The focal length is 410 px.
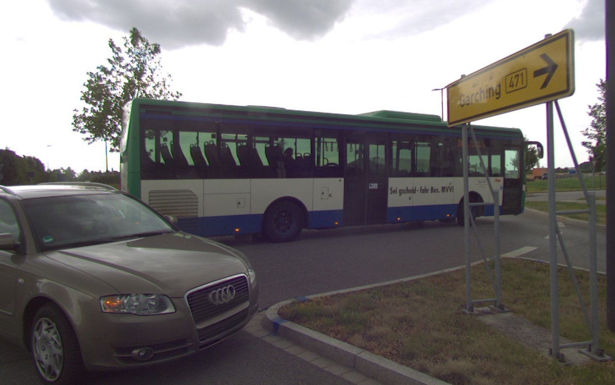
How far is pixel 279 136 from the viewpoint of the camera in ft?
30.1

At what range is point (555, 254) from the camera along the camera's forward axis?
24.9ft

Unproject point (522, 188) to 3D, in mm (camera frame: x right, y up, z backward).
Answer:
(6702, 107, -12793)

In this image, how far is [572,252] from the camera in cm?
780

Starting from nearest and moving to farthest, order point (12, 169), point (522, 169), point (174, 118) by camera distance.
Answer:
point (174, 118) → point (522, 169) → point (12, 169)

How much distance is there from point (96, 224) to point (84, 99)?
1975cm

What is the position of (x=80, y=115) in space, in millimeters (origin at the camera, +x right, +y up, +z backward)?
(-11093, 3632, -20244)

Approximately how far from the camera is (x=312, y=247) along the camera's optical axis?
8704mm

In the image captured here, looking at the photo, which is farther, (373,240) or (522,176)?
(522,176)

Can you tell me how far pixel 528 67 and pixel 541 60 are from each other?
0.14 meters

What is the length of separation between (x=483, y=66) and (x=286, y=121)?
571 cm

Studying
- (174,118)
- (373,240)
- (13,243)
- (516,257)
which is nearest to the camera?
(13,243)

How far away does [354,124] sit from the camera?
991 cm

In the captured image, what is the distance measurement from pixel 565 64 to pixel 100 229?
4.86m

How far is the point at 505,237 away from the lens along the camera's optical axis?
32.0 feet

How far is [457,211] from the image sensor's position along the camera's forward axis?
457 inches

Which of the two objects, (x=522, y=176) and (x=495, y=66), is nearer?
(x=495, y=66)

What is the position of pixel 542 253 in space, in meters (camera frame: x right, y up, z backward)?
(4.46, -1.13, -7.82)

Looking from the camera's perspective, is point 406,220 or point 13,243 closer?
point 13,243

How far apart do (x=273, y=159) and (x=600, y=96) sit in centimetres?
854

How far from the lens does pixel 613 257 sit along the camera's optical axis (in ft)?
24.1

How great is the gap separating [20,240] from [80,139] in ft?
62.6

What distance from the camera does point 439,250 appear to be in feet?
26.6
